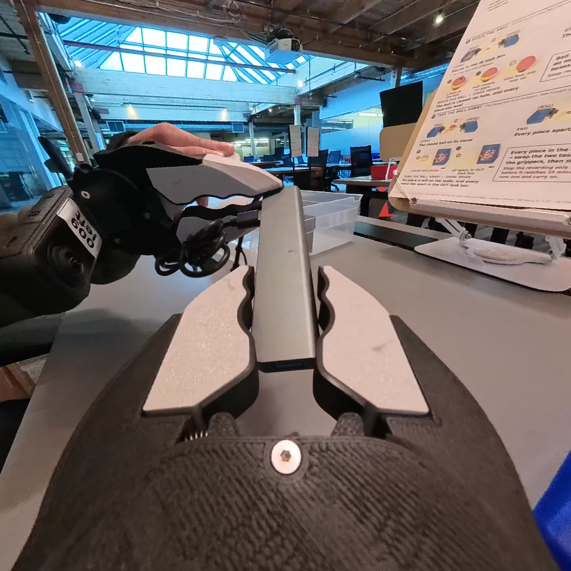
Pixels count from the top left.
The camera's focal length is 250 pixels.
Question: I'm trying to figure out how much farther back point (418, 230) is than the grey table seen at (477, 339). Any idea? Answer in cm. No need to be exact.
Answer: 37 cm

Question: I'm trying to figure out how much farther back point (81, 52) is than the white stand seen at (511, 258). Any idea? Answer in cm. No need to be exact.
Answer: 453 cm

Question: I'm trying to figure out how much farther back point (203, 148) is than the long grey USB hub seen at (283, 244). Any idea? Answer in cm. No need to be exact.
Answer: 5 cm

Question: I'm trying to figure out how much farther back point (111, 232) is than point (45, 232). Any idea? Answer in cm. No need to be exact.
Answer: 6 cm

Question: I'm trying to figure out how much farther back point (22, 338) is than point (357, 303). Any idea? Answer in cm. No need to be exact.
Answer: 22 cm

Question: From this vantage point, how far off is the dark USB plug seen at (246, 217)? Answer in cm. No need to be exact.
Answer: 18 cm

